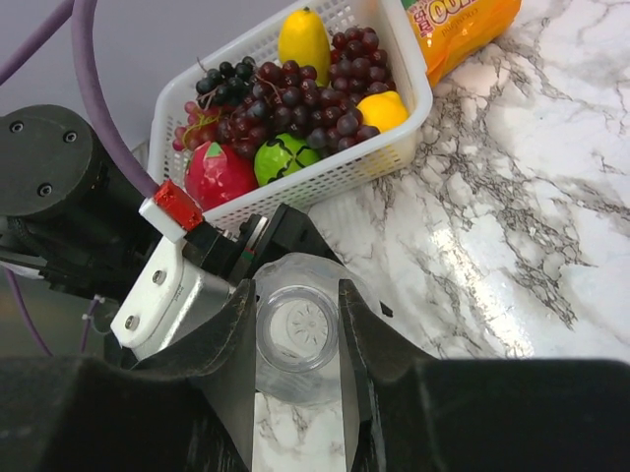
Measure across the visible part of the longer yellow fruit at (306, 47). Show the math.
Actual span ~ 6.2 cm
Edge pixels: (279, 47), (329, 47)
Apparent span = 329 - 279 = 50 px
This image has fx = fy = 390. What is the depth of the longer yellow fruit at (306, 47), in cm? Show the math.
Depth = focal length * actual span / apparent span = 390 * 6.2 / 50 = 48.4 cm
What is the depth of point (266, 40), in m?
0.51
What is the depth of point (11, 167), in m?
0.17
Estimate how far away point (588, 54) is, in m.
0.40
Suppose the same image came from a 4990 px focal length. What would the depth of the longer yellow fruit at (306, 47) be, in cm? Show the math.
Depth = focal length * actual span / apparent span = 4990 * 6.2 / 50 = 618.8 cm
